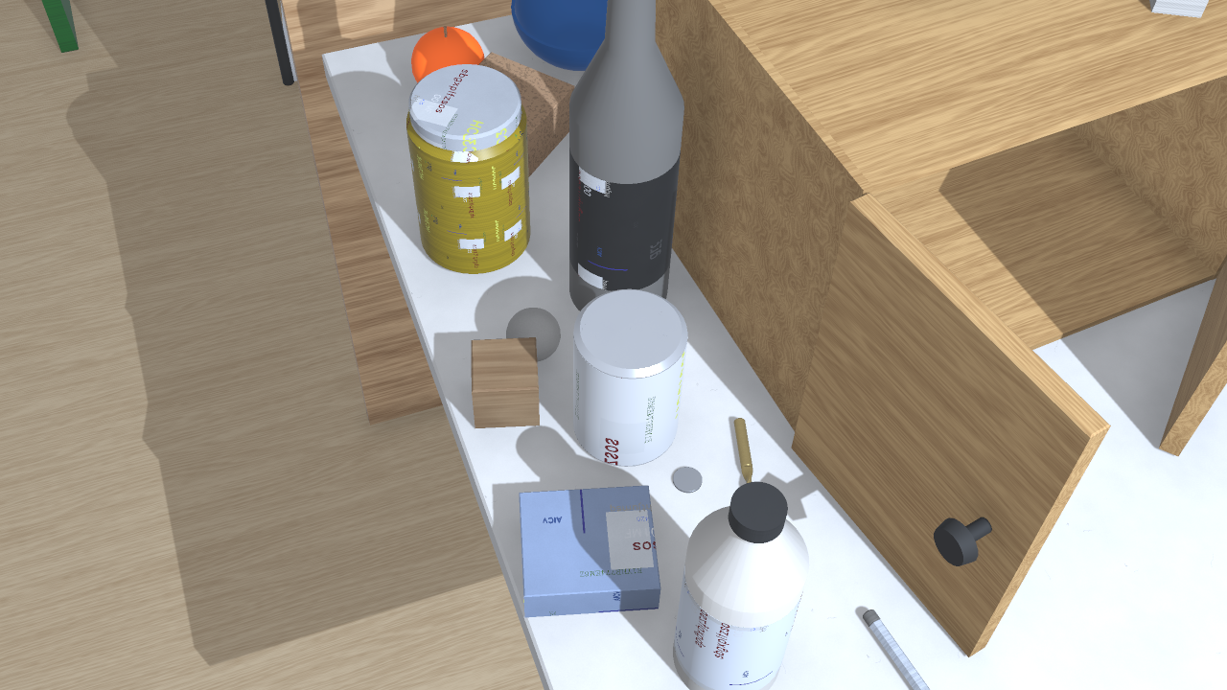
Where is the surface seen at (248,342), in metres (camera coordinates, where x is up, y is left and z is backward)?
(0.004, 0.563, -2.024)

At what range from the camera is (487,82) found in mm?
939

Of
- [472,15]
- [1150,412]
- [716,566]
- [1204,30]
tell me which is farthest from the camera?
[472,15]

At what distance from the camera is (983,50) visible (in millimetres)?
812

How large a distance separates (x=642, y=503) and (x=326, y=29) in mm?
755

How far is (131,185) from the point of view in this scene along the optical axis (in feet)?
7.303

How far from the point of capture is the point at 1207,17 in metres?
0.838

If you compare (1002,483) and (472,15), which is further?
(472,15)

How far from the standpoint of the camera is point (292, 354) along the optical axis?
2.012m

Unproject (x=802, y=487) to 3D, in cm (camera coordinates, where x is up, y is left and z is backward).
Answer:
(-9.8, -13.1, -90.5)

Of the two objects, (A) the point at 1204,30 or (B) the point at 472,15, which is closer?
(A) the point at 1204,30

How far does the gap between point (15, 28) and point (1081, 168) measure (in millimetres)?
2097

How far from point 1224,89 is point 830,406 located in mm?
398

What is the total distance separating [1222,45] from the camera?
0.821m

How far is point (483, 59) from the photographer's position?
1.106 metres

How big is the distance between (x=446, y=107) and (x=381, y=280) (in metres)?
0.811

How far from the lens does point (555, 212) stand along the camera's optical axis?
1.061 meters
